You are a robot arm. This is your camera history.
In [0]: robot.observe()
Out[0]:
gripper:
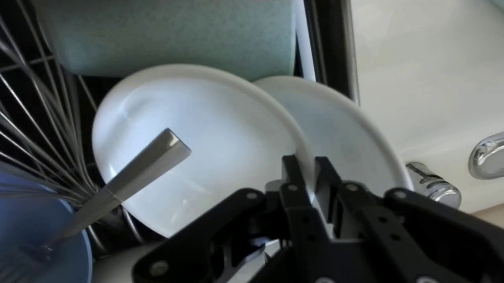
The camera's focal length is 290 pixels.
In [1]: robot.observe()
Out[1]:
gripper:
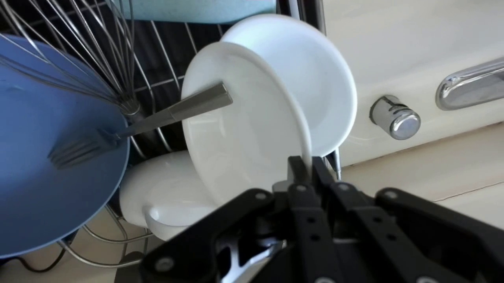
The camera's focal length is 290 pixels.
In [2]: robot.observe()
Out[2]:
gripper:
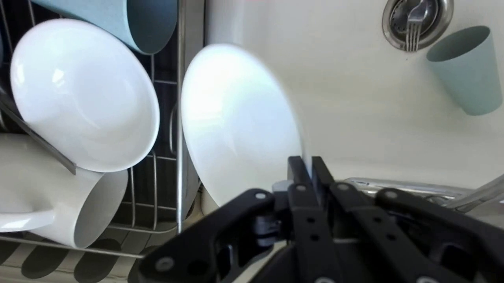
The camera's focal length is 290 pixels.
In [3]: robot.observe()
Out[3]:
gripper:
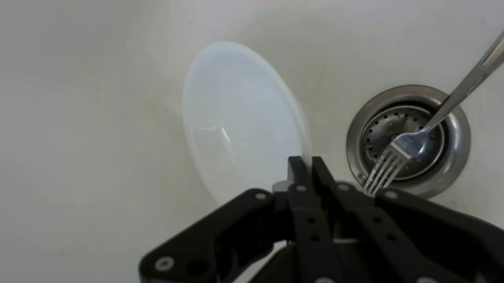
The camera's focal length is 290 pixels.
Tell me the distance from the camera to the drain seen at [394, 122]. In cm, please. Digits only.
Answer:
27
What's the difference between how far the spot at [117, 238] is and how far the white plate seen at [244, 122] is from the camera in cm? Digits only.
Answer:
10
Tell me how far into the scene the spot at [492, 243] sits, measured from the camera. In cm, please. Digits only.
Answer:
9
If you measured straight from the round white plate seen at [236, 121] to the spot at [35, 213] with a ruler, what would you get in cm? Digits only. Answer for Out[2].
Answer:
21
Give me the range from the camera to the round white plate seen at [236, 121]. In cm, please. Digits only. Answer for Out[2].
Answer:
20
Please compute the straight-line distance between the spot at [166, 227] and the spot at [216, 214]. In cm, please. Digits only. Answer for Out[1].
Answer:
19
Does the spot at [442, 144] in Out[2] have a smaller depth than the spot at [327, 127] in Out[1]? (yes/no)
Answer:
no
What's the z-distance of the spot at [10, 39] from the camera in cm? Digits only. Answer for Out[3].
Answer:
28
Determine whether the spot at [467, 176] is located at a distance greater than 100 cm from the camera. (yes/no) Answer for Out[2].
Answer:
no
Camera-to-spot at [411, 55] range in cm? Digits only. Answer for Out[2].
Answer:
51
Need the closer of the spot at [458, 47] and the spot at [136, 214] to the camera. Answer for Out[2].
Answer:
spot at [136, 214]
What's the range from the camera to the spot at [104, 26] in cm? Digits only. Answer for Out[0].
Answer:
14
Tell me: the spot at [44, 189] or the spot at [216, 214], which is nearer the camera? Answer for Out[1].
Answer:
spot at [216, 214]
